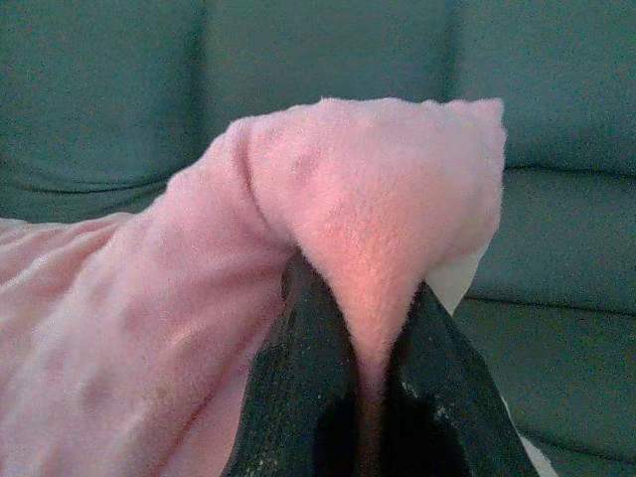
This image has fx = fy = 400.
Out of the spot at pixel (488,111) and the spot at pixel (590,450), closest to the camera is the spot at pixel (488,111).
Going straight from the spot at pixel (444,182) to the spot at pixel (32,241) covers 6.3 inches.
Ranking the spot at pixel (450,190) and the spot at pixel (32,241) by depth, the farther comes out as the spot at pixel (32,241).
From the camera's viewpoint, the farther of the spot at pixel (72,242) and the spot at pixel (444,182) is the spot at pixel (72,242).
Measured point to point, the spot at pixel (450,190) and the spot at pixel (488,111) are 2.4 inches apart.
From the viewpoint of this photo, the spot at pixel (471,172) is 3.4 inches away.
